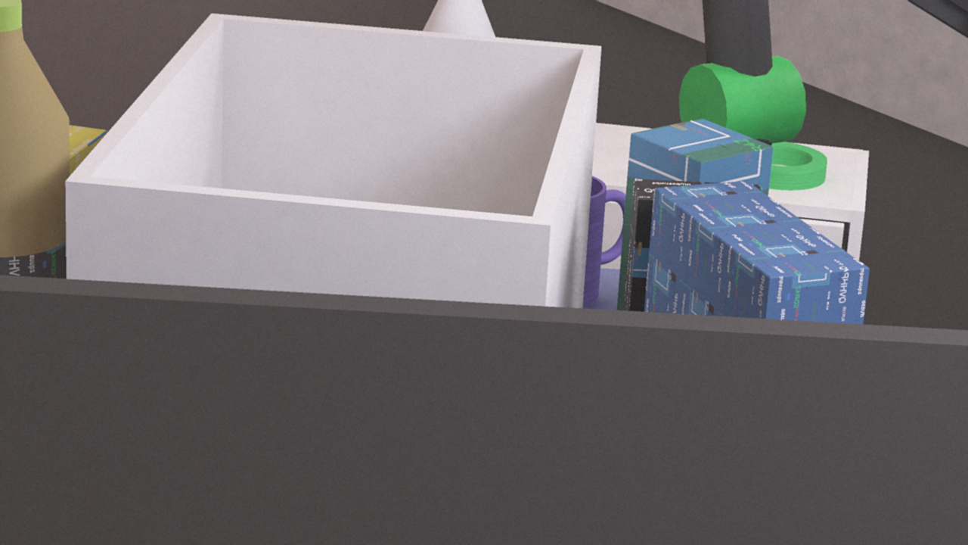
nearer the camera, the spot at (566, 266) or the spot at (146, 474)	The spot at (146, 474).
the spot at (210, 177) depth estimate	1.87 m.
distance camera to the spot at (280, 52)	1.86 m.
